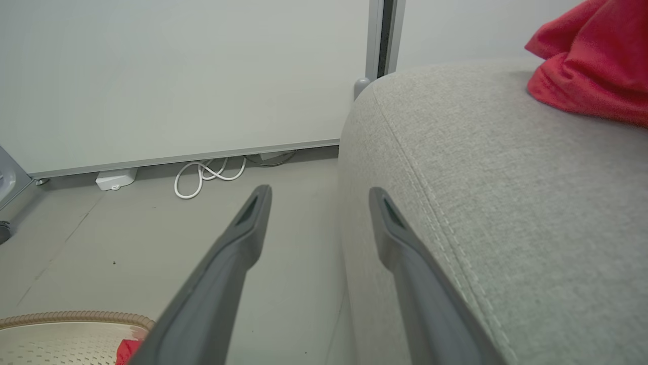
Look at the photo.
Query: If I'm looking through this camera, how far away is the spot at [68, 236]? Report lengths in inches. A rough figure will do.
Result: about 23 inches
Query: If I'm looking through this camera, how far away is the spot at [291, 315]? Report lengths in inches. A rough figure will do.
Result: about 17 inches
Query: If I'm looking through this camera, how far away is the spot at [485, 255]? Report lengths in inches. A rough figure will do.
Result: about 5 inches
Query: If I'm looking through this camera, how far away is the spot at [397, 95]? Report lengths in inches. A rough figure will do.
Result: about 10 inches
